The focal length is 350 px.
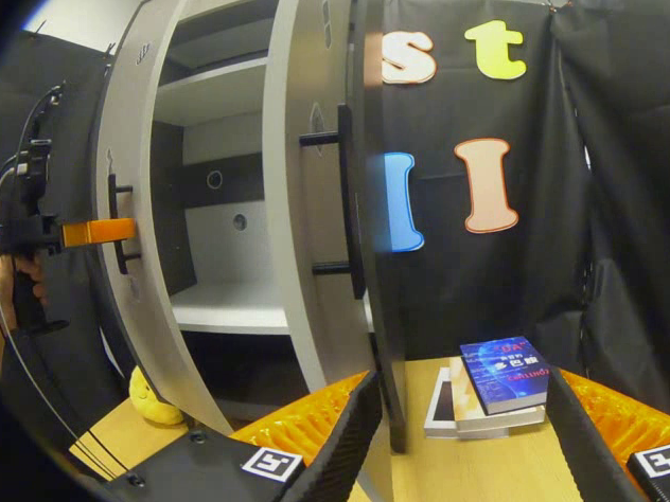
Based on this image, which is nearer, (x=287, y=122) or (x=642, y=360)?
(x=287, y=122)

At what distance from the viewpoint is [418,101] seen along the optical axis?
890 millimetres

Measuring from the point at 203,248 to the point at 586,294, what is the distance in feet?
3.56

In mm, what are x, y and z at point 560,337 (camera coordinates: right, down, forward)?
(681, 329, 867)

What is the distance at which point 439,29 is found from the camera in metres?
0.85

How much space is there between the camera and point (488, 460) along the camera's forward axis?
17.76 inches

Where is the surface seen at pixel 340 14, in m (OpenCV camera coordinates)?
(-0.025, -0.307, 0.313)

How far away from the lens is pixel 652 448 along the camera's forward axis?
0.163ft

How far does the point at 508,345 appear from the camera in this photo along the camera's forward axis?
67.7 centimetres

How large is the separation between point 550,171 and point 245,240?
0.87 m

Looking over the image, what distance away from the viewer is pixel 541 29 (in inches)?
30.39

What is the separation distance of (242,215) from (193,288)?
0.736 feet

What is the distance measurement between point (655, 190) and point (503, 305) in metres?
0.59

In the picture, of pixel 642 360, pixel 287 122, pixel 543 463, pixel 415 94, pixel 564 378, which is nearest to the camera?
pixel 564 378

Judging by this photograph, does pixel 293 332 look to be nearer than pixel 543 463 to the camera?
Yes

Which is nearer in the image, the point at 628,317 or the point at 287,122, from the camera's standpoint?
the point at 287,122

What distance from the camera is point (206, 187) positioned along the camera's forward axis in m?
0.75

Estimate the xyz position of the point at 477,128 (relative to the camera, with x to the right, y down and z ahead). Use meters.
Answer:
(0.395, -0.412, 0.872)

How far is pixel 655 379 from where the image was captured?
52.4 centimetres

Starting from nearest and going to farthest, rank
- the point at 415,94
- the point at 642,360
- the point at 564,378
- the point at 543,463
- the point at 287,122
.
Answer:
the point at 564,378 → the point at 287,122 → the point at 543,463 → the point at 642,360 → the point at 415,94

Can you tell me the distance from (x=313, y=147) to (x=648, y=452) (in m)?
0.27

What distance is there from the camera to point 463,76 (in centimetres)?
86.0

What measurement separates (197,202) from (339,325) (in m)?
0.61
